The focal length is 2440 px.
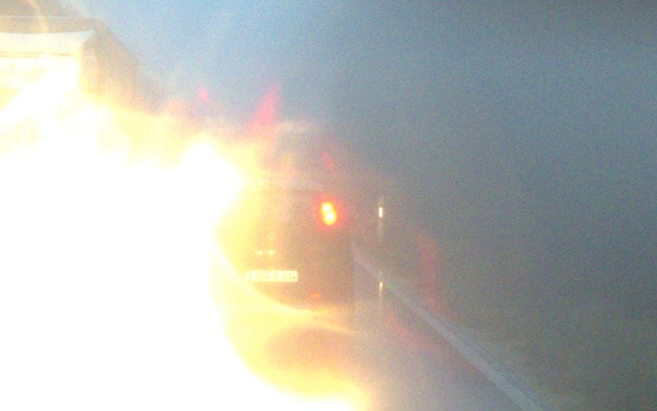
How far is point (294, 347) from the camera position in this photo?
23161 millimetres

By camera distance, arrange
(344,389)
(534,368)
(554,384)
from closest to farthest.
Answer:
(554,384), (534,368), (344,389)

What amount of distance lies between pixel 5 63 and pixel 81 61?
129 centimetres

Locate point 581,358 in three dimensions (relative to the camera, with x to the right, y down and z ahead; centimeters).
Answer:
(206, 124, 1990)

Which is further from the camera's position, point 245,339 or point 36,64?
point 36,64

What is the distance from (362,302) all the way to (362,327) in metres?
0.25

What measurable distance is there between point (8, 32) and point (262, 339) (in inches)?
832

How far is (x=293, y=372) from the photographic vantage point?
23.2 meters

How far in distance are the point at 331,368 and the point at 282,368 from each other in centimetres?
46

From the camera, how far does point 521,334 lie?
2268 cm

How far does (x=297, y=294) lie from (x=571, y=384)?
604cm

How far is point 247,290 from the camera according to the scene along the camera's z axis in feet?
76.0

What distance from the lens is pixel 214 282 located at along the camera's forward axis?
23161 mm

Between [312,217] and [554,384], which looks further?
[312,217]

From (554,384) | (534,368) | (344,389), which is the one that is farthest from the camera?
(344,389)

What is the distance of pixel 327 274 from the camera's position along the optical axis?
76.2 feet

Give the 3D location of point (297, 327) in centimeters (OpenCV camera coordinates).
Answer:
(-30, 115, 2325)

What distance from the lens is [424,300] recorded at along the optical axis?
23.3 meters

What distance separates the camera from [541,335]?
23032 millimetres

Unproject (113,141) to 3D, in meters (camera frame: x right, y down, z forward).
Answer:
(-3.81, -1.13, 43.22)

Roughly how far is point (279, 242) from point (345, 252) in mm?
638

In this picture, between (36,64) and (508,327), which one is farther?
(36,64)

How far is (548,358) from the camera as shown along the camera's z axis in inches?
785
